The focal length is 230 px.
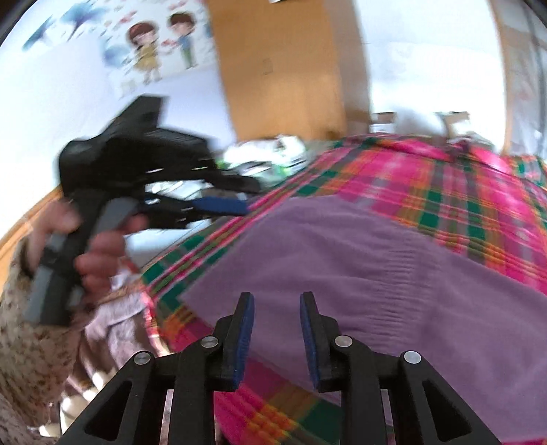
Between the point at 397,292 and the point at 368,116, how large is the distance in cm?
147.3

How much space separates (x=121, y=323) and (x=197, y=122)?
1217 mm

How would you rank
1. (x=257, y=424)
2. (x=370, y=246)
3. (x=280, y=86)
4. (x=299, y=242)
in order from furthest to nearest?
(x=280, y=86), (x=299, y=242), (x=370, y=246), (x=257, y=424)

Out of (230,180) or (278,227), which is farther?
(278,227)

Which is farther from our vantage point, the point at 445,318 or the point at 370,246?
the point at 370,246

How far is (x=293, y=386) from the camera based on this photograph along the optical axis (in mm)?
136

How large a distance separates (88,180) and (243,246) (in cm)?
17.5

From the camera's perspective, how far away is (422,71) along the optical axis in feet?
3.115

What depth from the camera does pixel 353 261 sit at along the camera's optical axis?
194mm

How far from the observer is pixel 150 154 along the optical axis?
13.4 centimetres

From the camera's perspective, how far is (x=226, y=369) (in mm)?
62

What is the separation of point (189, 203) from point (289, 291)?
0.127 m

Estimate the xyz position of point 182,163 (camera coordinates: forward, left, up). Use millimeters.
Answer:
(151, 66, 44)

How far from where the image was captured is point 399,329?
13.1cm

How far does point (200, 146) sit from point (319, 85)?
1.062m

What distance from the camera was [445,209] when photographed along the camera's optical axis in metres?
0.275

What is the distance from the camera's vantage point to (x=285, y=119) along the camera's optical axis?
118.3 centimetres

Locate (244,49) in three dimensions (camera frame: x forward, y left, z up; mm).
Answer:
(1048, 174, 1024)

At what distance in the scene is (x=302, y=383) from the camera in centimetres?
13.4

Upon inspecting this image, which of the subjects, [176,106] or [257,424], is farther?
[176,106]

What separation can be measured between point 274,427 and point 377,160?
1.655ft

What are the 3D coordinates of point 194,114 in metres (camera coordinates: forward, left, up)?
(1.255, 0.498, 0.685)

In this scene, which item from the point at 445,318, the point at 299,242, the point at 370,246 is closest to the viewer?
the point at 445,318
